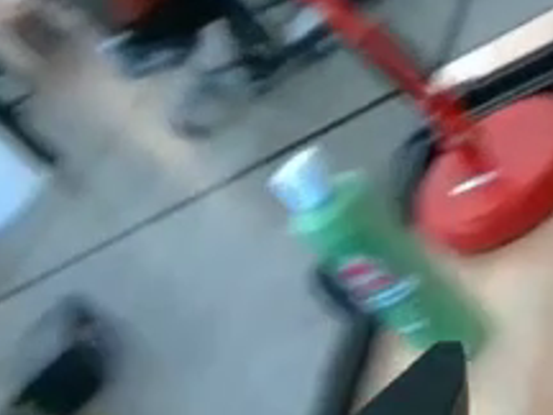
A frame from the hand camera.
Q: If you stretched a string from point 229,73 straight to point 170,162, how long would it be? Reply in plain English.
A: About 2.1 ft.
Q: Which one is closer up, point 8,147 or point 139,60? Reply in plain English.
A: That would be point 139,60.
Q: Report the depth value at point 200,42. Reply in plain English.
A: Somewhere near 15.1 ft.
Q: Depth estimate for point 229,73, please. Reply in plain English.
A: Roughly 16.1 ft.
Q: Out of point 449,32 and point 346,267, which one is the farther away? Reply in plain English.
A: Point 449,32 is the farther one.
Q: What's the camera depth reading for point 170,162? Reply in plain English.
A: 15.5 ft from the camera.
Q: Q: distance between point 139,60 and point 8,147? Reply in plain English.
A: My estimate is 4.9 ft.
